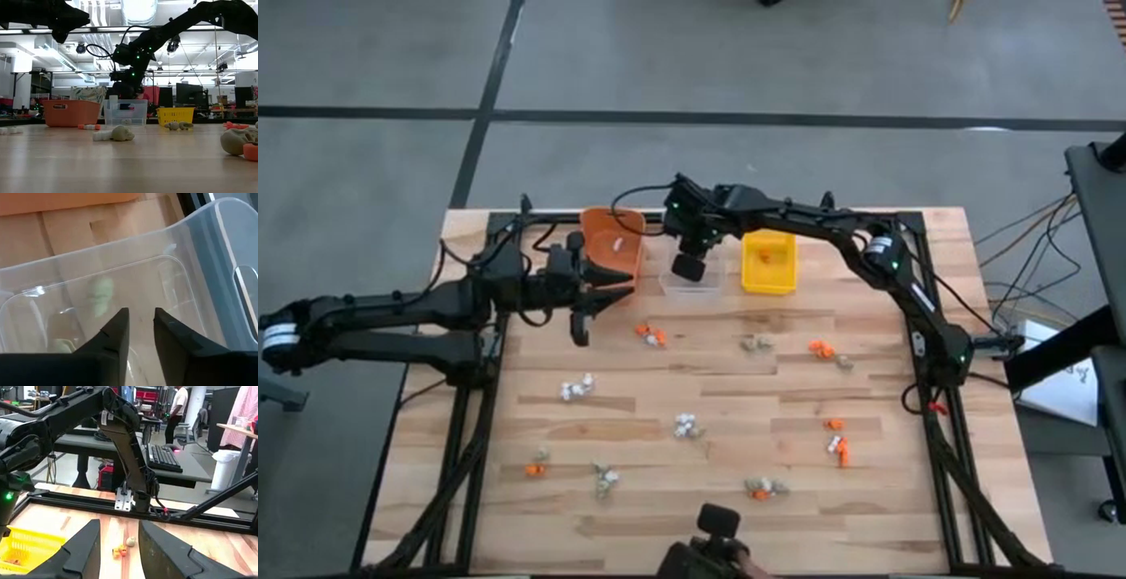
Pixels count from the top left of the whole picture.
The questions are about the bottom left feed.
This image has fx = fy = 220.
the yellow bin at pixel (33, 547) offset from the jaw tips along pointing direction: 32.9cm
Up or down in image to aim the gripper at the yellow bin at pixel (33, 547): down
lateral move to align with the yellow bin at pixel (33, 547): left by 16.2cm
